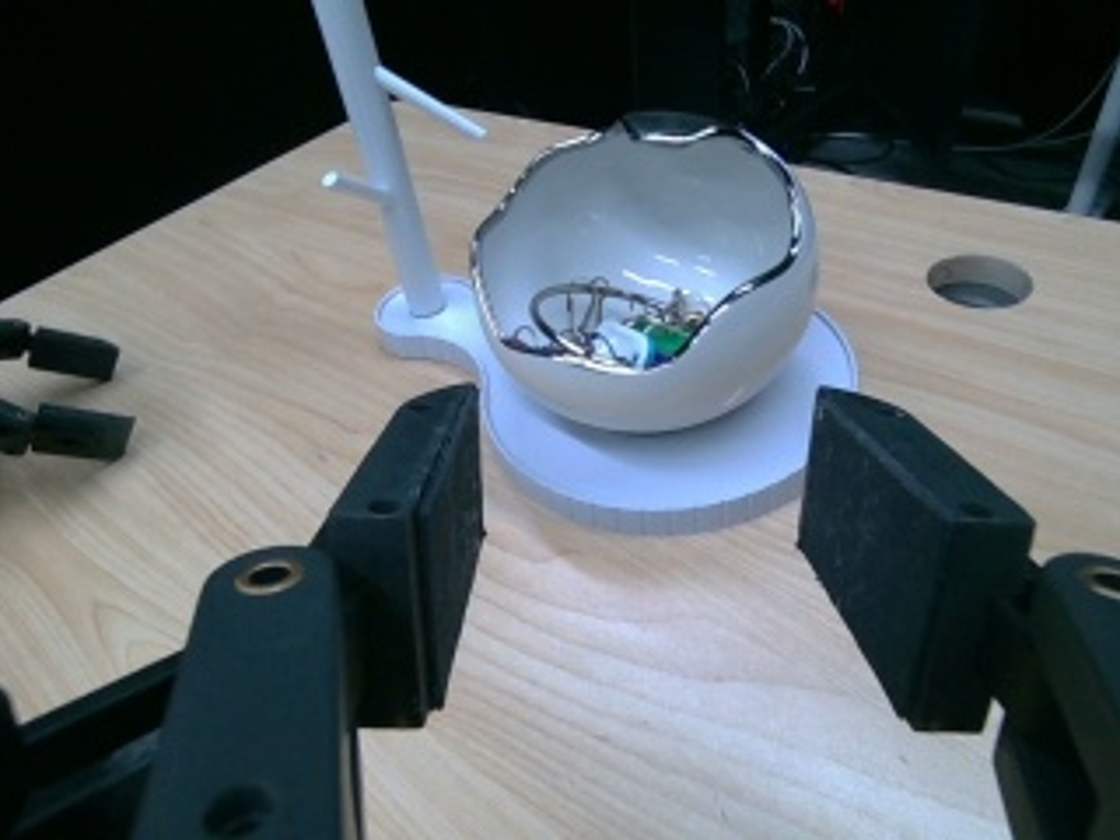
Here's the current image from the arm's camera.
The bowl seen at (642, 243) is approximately 0.126 m in width.
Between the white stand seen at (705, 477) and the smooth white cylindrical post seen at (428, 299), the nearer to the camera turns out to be the white stand.
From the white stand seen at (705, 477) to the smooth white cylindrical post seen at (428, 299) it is 0.189 m.
